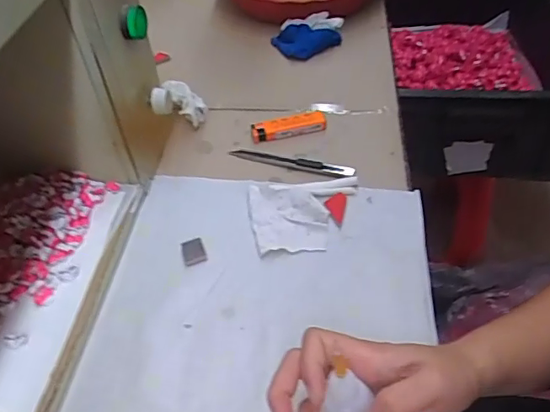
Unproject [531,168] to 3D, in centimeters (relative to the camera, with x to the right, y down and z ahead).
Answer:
(39.8, -5.8, 78.7)

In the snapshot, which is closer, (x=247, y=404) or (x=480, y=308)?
(x=247, y=404)

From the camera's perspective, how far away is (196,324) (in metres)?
0.401

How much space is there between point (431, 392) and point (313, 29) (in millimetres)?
516

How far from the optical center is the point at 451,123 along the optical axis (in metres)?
0.740

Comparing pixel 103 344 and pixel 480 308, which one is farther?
pixel 480 308

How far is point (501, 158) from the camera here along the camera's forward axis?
0.785 meters

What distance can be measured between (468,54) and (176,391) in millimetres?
837

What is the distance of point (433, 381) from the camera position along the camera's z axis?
277 millimetres

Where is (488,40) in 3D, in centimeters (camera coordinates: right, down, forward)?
(43.1, -33.4, 102.5)

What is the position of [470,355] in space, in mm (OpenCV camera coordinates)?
(120, 92, 312)

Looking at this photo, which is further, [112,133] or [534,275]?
[534,275]

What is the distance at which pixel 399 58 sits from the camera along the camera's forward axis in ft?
3.096

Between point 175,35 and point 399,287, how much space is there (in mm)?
736

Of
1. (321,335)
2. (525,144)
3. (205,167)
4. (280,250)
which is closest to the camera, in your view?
(321,335)

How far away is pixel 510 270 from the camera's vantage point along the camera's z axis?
1036mm

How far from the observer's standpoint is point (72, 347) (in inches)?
14.94

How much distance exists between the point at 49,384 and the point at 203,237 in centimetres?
16.5

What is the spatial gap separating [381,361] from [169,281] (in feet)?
0.682

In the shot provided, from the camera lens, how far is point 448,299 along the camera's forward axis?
3.579 feet

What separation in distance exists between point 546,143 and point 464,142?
11.6 cm

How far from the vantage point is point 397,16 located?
1.042 m

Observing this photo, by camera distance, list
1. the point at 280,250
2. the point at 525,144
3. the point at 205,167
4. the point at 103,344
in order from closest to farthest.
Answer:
the point at 103,344
the point at 280,250
the point at 205,167
the point at 525,144
